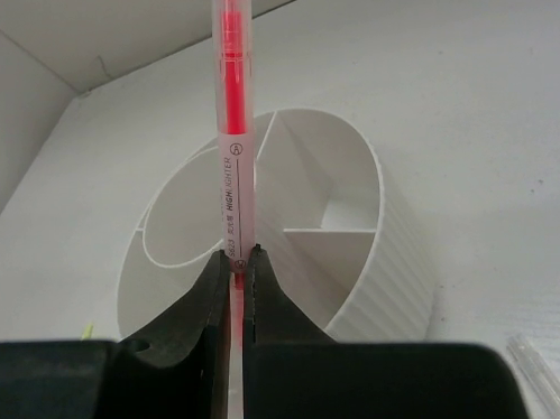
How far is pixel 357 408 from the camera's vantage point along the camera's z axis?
1.20 inches

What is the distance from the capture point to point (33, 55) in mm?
747

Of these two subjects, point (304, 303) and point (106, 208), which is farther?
point (106, 208)

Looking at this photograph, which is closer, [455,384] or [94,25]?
[455,384]

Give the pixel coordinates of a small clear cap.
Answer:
(541,374)

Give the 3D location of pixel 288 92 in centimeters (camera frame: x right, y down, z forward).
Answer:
(0.8, -10.9, 41.0)

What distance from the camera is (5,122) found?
711 mm

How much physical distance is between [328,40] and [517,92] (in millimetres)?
197

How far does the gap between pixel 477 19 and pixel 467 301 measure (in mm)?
218

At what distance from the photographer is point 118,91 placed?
26.12 inches

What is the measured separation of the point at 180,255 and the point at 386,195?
0.093 m

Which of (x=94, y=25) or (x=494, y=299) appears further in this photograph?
(x=94, y=25)

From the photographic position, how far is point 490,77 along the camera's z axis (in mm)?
292

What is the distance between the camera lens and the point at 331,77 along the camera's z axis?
1.267 feet

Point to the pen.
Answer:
[232,99]

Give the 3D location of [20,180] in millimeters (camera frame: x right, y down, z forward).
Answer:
(-436, -48, 720)

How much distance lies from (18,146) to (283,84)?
21.25 inches

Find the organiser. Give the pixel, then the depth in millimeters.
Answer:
(379, 254), 159 millimeters

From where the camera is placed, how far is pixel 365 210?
0.849ft

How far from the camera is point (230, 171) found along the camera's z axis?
0.411 ft
